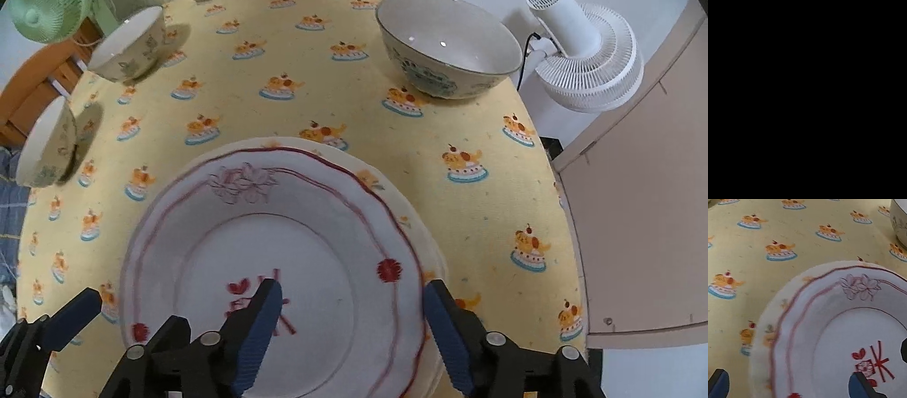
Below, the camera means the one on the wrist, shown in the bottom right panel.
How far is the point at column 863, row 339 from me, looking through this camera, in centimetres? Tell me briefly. From the viewpoint of this photo, the point at column 863, row 339 is 16.7 centimetres away.
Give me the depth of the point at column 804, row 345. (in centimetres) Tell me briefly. Looking through the camera, the point at column 804, row 345 is about 14.3 centimetres away.
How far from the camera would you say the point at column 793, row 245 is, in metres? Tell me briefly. The depth of the point at column 793, row 245 is 0.245 metres.
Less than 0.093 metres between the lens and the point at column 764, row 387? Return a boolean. false
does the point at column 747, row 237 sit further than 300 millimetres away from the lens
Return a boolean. false
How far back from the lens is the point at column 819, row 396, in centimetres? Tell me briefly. From the lens, the point at column 819, row 396 is about 13.7 centimetres away.
